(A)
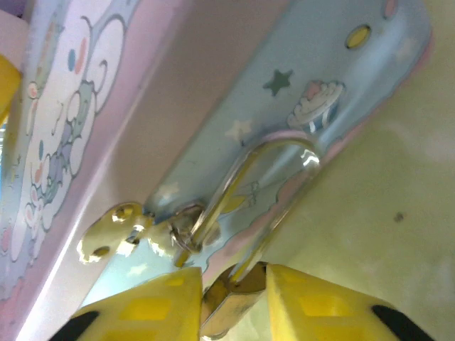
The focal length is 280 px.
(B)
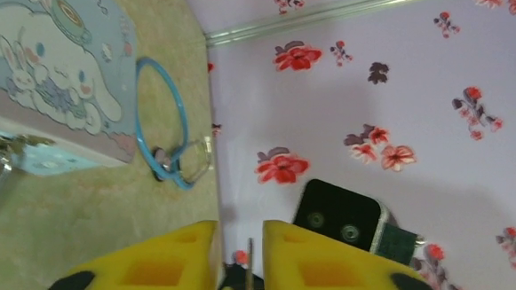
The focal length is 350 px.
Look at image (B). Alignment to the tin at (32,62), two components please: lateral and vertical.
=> 10.8 cm to the left and 0.5 cm up.
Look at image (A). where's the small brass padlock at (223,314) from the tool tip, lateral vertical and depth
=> 0.4 cm to the left, 1.8 cm down and 0.1 cm forward.
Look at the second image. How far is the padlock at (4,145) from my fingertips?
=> About 15.6 cm.
